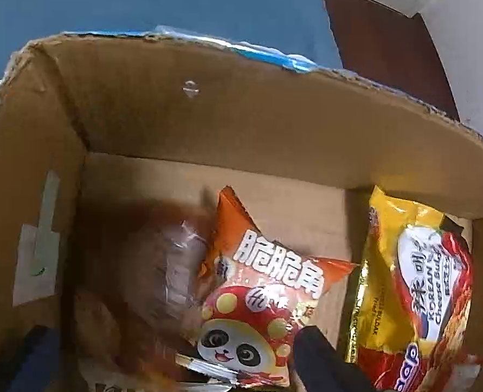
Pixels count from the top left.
What's the 3D distance the orange panda pack at (258,302) to pixel (85,296)?
[1] 8 cm [2] 12 cm

1

What is the distance between the camera and the brown-red pastry pack at (150,296)?
[1] 52 cm [2] 22 cm [3] 34 cm [4] 14 cm

4

Where along the depth axis is the yellow noodle pack at (416,296), counting from the camera?
[1] 28 cm [2] 17 cm [3] 11 cm [4] 45 cm

2

Given pixel (366,231) and the orange panda pack at (258,302), return the one closer to the camera.
[1] the orange panda pack at (258,302) [2] pixel (366,231)

1

So is pixel (320,336) further from the camera than 17 cm, would you say?
[1] Yes [2] No

2

How far is it from the brown-red pastry pack at (150,296) over to pixel (366,231)?
[1] 27 cm [2] 14 cm [3] 50 cm [4] 7 cm

2

